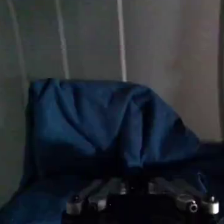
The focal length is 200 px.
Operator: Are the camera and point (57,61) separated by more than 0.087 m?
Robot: yes
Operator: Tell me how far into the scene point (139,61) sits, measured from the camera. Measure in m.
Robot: approximately 0.20 m
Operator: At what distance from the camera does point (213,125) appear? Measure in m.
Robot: approximately 0.20 m
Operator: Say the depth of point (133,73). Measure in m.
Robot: approximately 0.20 m
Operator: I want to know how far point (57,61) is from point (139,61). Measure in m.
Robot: approximately 0.08 m
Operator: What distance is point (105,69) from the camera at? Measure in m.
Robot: approximately 0.20 m
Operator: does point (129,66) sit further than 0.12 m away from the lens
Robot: yes
